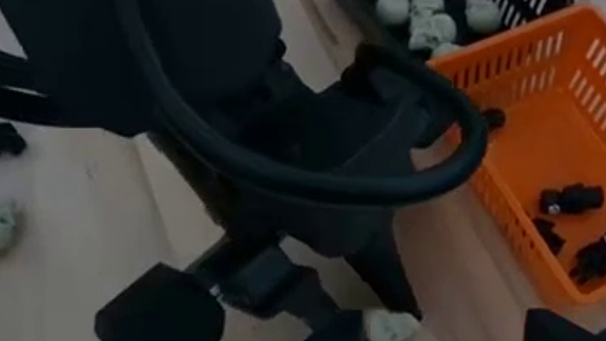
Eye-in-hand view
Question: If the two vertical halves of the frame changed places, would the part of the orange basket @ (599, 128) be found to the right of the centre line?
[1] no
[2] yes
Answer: 1

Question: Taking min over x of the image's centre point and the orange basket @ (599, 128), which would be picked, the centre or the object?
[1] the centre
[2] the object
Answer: 1

